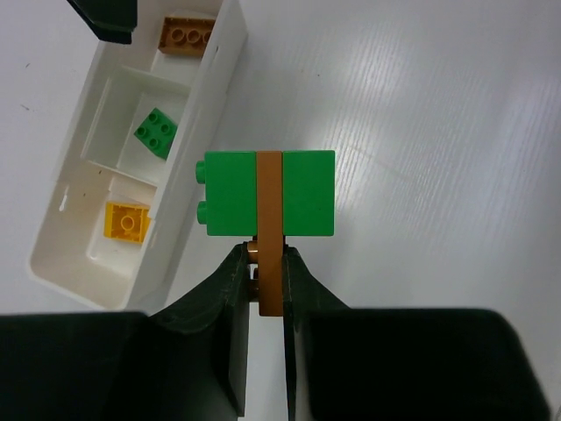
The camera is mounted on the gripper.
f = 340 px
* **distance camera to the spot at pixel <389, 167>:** 0.282 meters
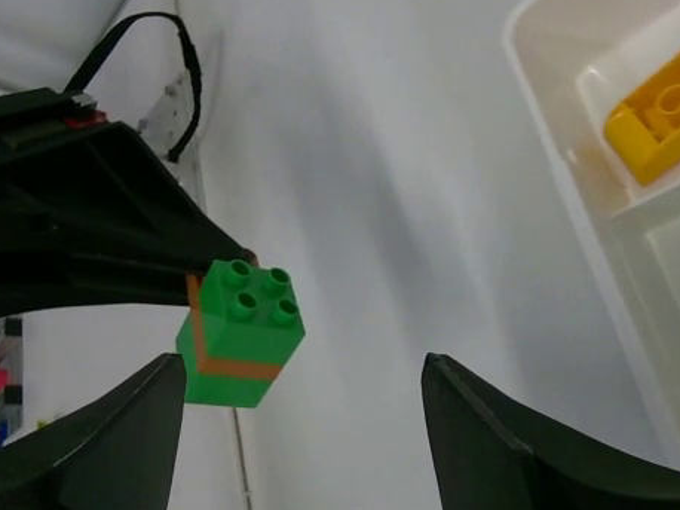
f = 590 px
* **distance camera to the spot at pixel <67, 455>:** 0.080 meters
